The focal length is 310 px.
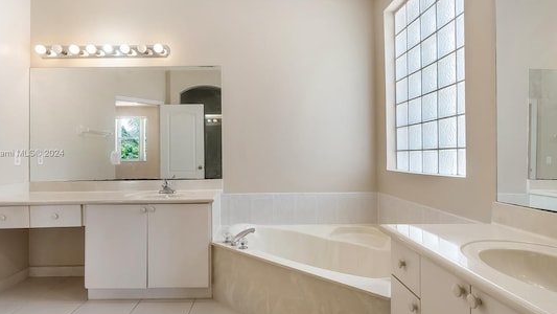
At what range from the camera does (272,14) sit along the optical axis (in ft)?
9.25

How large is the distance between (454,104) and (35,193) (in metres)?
3.36

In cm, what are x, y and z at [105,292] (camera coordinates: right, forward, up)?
(-132, 234, -103)

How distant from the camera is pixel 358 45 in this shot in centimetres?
287

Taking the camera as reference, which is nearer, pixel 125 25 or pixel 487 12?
pixel 487 12

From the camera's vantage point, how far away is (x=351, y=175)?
2879 mm

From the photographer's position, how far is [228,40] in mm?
2809

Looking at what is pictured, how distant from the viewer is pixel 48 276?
9.01 feet

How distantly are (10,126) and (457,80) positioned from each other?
3324 mm

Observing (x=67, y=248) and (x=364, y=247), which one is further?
(x=67, y=248)

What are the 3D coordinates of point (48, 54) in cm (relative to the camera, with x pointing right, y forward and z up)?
(-205, 270, 91)

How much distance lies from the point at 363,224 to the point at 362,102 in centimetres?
110

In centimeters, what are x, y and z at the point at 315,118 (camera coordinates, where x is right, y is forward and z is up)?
(33, 285, 35)

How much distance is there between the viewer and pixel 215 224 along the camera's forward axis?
8.22 feet

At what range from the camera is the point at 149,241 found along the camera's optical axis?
2.25m

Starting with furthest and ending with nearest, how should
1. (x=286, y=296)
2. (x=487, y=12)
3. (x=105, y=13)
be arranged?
(x=105, y=13)
(x=286, y=296)
(x=487, y=12)

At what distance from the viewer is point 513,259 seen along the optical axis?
1108 millimetres

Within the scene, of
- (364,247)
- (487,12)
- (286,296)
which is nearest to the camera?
(487,12)

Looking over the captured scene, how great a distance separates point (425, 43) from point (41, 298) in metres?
3.41

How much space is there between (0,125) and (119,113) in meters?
0.87

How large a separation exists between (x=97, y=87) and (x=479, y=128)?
2.93 m

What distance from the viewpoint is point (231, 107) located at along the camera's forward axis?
2.81 meters

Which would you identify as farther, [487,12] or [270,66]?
[270,66]
